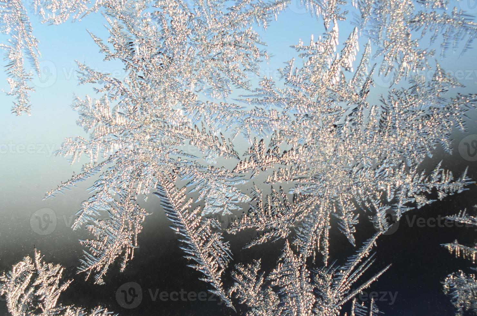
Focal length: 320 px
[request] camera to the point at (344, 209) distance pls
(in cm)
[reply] 6.7
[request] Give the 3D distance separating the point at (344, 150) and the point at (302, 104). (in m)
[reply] 0.013
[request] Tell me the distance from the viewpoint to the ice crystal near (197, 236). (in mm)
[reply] 67
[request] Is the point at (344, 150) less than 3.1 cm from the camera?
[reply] no
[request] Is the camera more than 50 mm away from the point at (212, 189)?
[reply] yes
